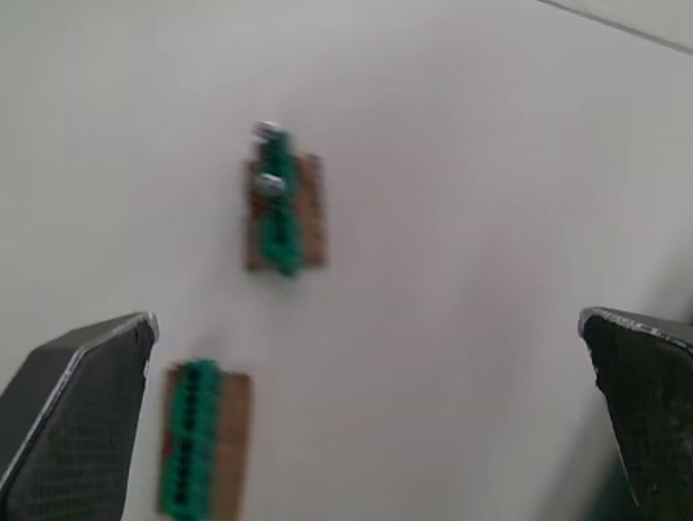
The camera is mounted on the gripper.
The range from the camera to the surface at [619, 355] is 9.1 cm.
The distance from the camera to the surface at [264, 408] is 15.8 cm.
Looking at the surface at [185, 498] and the surface at [684, 48], the camera sits closer to the surface at [185, 498].
The surface at [296, 176] lies at roughly 17.8 cm from the camera.
The image puts the surface at [106, 510] at a depth of 7.7 cm.
The distance between the lens and the surface at [62, 400] is 6.6 cm.
